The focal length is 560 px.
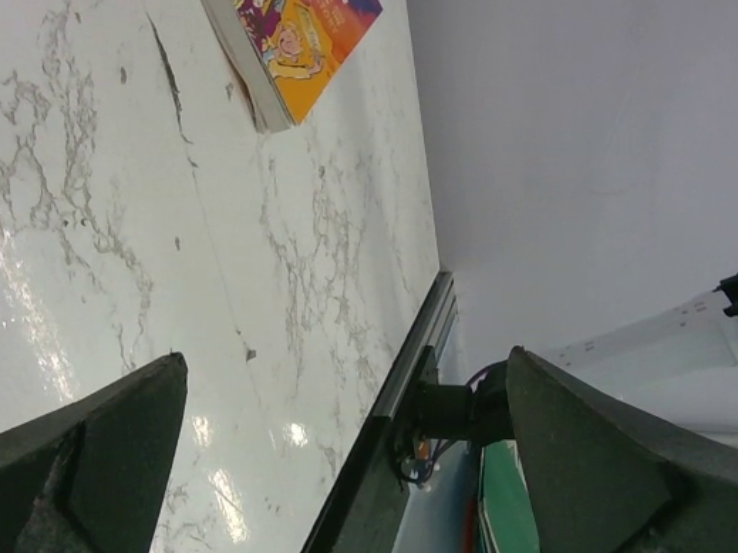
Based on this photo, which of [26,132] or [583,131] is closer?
[26,132]

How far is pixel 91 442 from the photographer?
0.304ft

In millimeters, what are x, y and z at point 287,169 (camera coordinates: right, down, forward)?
(-56, -73, 385)

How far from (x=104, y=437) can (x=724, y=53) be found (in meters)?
0.808

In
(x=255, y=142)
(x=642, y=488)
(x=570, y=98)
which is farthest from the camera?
(x=570, y=98)

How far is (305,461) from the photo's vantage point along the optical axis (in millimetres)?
392

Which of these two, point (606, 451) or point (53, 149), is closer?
point (606, 451)

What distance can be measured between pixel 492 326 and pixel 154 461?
84.5 cm

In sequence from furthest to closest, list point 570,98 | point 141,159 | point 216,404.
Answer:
point 570,98
point 216,404
point 141,159

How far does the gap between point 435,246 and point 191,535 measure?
1.961ft

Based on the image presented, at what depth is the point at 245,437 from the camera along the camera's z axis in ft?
1.050

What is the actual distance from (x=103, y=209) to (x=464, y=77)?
25.58 inches

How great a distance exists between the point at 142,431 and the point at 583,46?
2.499ft

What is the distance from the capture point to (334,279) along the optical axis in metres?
0.456

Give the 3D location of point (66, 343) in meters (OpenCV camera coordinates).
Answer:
(-0.115, 0.025, 0.206)

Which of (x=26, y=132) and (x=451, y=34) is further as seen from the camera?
(x=451, y=34)

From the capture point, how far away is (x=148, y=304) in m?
0.249

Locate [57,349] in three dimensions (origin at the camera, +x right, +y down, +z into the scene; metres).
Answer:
(-0.117, 0.027, 0.203)

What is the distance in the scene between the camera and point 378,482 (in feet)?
1.724

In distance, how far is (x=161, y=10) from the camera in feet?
0.873

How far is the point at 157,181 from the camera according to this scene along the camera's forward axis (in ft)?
0.848

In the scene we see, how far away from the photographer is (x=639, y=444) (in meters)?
0.084

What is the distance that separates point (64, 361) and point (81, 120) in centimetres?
9.5
